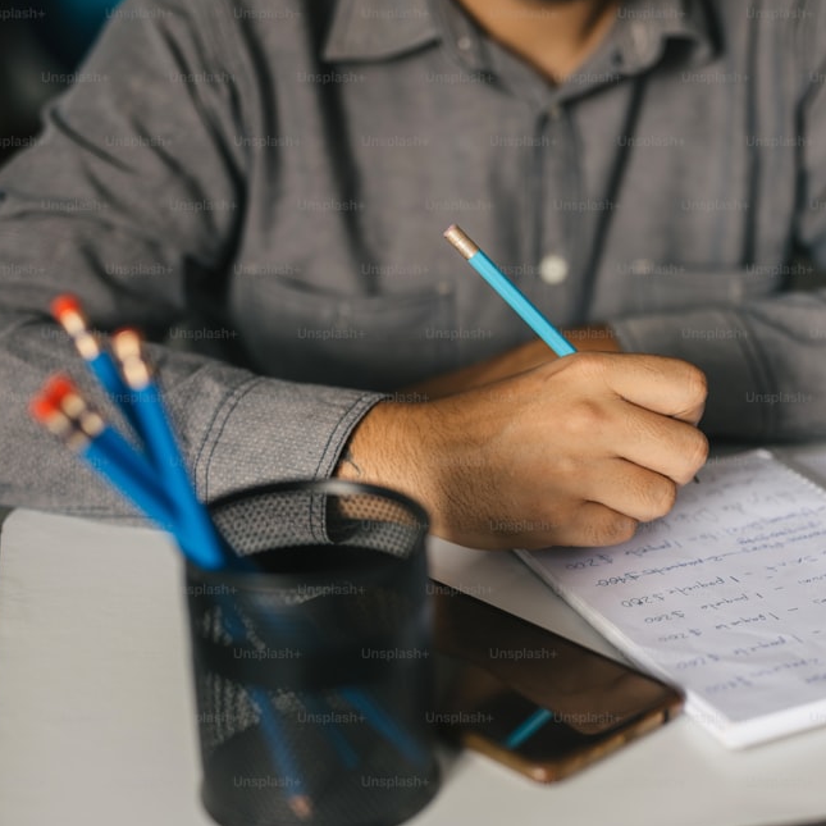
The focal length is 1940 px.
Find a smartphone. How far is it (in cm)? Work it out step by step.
Position in the image: (535, 690)
Edges: (436, 652), (648, 731)
Span in pixels = √((648 − 436)² + (731 − 652)²) = 226 px
Actual span ≈ 7.4 cm
Distance from the camera = focal length × actual span ÷ span in pixels = 1940 × 7.4 ÷ 226 = 63.5 cm
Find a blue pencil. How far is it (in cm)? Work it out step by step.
Position in the image: (154, 506)
Edges: (58, 375), (311, 813)
Span in pixels = √((311 − 58)² + (813 − 375)²) = 506 px
Actual span ≈ 13.9 cm
Distance from the camera = focal length × actual span ÷ span in pixels = 1940 × 13.9 ÷ 506 = 53.3 cm
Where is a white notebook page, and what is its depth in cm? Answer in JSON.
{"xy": [784, 605], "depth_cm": 68.3}
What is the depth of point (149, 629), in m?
0.678
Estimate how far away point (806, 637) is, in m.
0.664
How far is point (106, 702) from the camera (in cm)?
63.5
